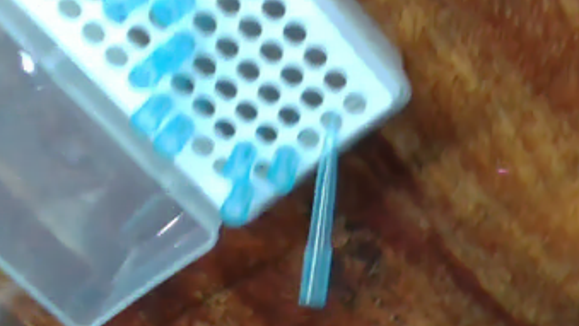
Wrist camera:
Checking the spot at (402, 309) against the spot at (142, 34), the farther from the camera turns out to be the spot at (402, 309).
The spot at (352, 87) has a depth from the camera of 256 mm.
From the lens, the spot at (193, 325) is about 368 mm away.
The spot at (369, 284) lies at roughly 348 mm from the camera.
The Euclidean distance from the spot at (525, 314) to the spot at (142, 34) measures 209 mm.
The depth at the spot at (525, 314) is 344 mm.
